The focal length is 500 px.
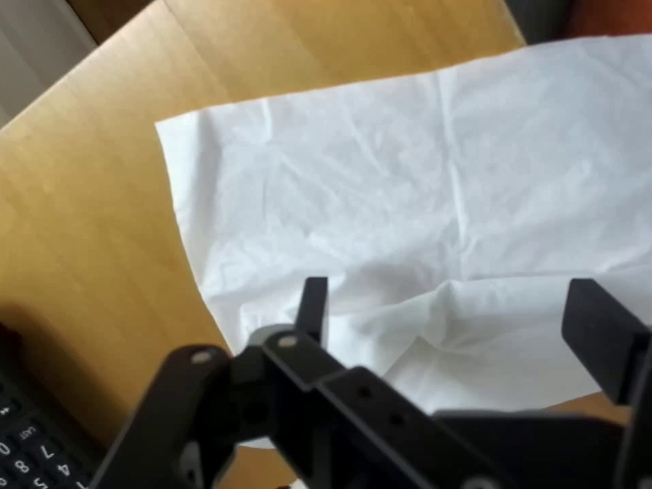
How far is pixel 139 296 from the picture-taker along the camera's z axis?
8.16 inches

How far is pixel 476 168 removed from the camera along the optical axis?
0.553 ft

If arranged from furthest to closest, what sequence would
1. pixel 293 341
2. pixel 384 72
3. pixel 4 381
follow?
pixel 4 381
pixel 384 72
pixel 293 341

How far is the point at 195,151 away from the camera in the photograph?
179 mm

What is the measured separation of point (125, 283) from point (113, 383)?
0.050 m

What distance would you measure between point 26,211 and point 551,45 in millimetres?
201

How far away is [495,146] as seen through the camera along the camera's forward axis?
0.166 metres

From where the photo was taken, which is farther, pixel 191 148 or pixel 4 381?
pixel 4 381

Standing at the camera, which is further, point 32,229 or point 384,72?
point 32,229

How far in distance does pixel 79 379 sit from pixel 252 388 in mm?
148

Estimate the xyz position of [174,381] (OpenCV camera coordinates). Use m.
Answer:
(-0.031, 0.028, 0.103)

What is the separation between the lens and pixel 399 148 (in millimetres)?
170

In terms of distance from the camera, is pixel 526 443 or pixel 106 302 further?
pixel 106 302

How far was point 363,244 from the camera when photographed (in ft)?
0.588

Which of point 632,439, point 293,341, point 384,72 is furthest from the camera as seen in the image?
point 384,72

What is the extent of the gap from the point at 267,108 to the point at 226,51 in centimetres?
2.3

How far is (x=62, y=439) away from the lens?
207 millimetres

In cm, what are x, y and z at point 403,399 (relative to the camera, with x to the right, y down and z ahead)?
(1.4, 2.8, 9.1)

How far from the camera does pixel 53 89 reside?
0.600ft

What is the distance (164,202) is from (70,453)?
11.0 centimetres

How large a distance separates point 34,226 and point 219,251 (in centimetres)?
7.7

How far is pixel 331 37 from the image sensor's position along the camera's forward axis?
6.48 inches

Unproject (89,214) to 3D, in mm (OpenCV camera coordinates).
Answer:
(-91, -12, 198)
